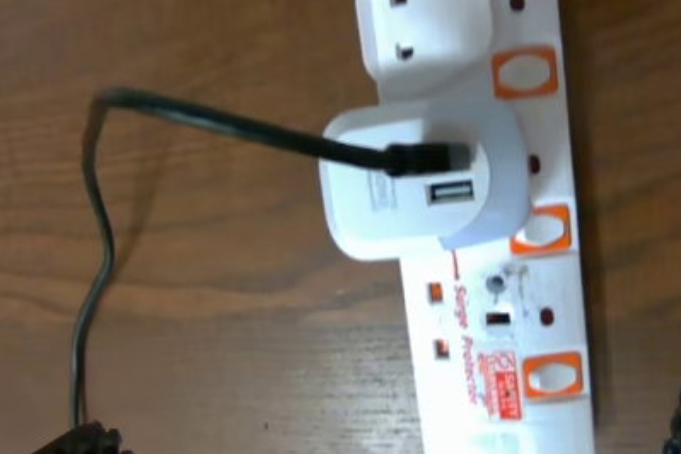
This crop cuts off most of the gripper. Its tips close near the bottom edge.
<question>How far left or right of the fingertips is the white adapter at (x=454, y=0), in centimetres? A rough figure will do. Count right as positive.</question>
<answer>+3</answer>
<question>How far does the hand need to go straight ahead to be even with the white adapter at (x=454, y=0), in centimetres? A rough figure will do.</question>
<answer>13</answer>
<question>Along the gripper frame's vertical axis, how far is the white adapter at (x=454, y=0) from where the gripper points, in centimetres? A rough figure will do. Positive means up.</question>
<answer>+7</answer>
